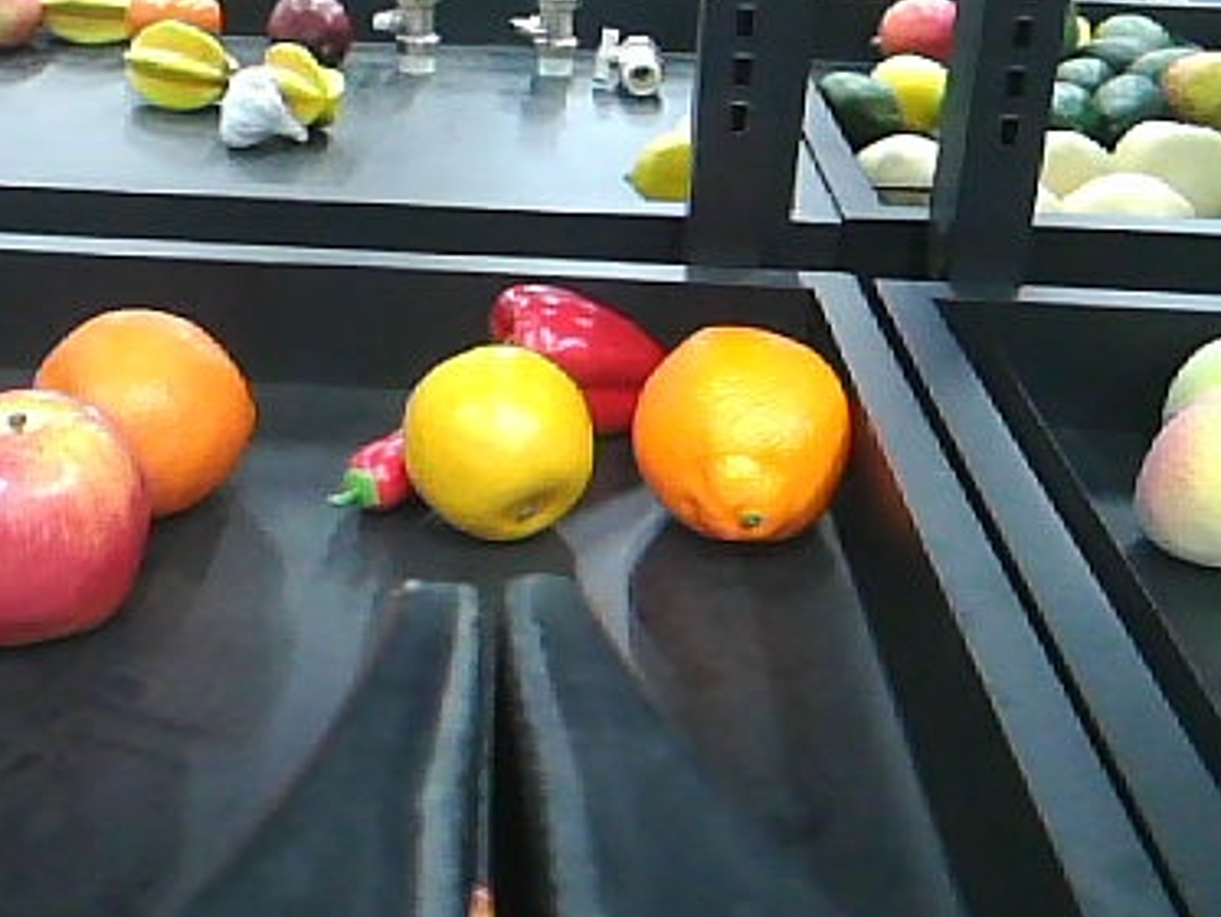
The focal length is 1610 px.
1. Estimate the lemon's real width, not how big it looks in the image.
I'd estimate 0.082 meters.
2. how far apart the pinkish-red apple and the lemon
Approximately 0.197 meters.
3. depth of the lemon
Its depth is about 0.676 meters.
